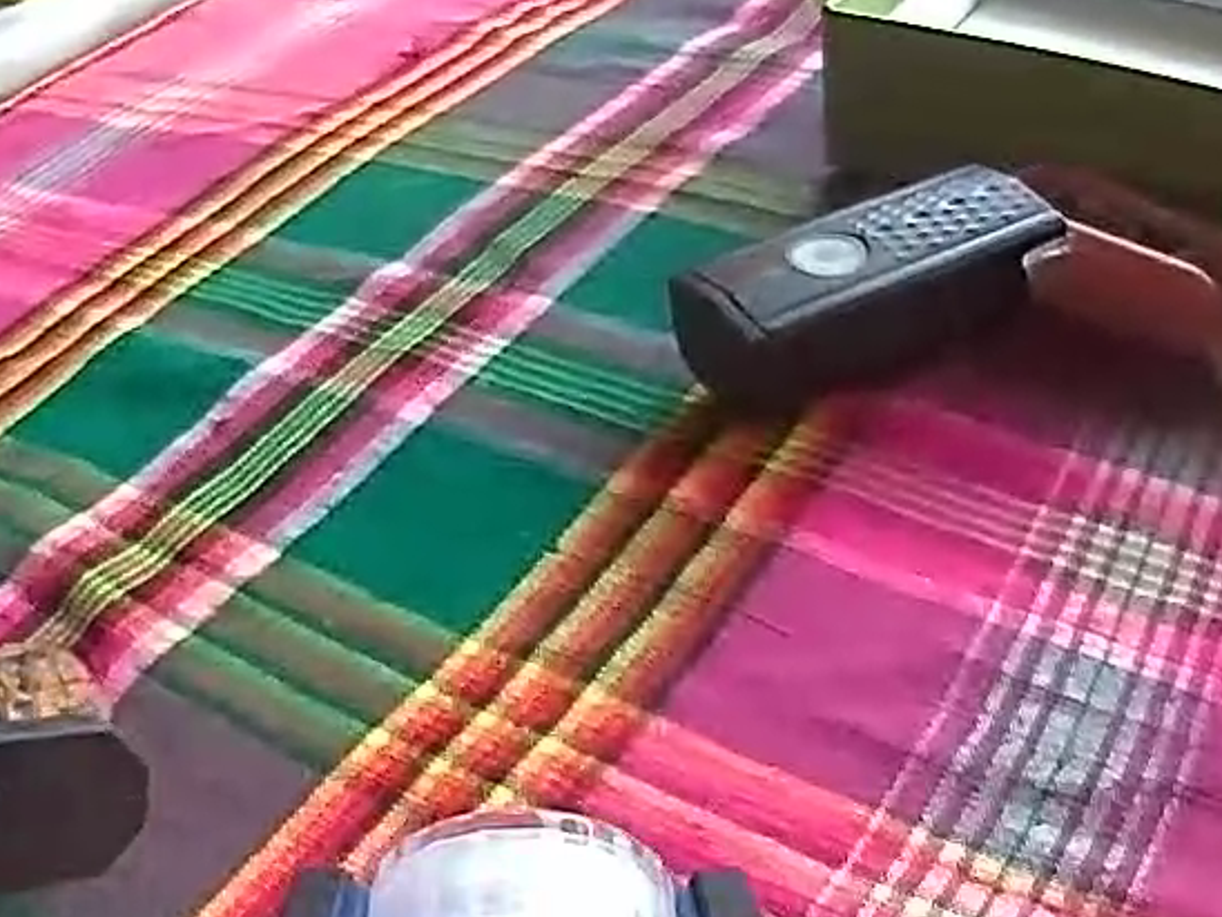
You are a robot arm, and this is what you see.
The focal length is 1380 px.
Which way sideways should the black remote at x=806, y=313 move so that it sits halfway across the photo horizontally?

left

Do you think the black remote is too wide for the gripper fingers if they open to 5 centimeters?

No.

